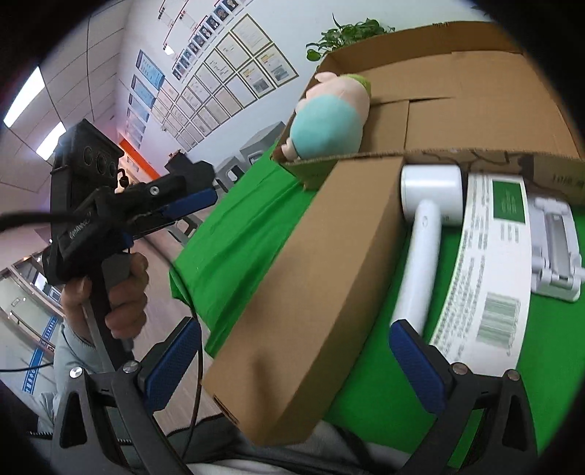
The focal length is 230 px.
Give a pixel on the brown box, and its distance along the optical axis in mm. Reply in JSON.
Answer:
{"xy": [311, 278], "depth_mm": 167}

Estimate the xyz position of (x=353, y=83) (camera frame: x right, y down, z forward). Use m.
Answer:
(0.095, -0.242, 0.241)

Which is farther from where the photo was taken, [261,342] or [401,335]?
[261,342]

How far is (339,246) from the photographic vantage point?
16.7 cm

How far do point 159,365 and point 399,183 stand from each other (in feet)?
0.667

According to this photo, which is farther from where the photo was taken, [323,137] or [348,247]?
[323,137]

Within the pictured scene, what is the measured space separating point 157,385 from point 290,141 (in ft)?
0.972

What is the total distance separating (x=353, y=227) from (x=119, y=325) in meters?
0.203

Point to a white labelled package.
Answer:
(490,263)

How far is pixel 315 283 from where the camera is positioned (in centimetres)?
16.2

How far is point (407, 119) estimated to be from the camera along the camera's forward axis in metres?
0.239

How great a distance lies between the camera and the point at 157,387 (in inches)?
2.51

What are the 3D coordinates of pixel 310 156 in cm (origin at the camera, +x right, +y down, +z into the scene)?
(3.1, -12.5, 27.1)

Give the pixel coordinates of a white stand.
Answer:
(556, 252)

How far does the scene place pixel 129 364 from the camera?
0.215 ft

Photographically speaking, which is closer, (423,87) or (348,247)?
(348,247)

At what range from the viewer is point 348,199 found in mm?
186

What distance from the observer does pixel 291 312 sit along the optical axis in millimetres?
161

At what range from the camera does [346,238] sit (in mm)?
167

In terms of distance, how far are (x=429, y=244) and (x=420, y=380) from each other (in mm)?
105

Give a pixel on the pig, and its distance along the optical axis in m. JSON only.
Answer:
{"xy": [329, 117], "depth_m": 0.236}

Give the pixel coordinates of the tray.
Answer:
(475, 110)
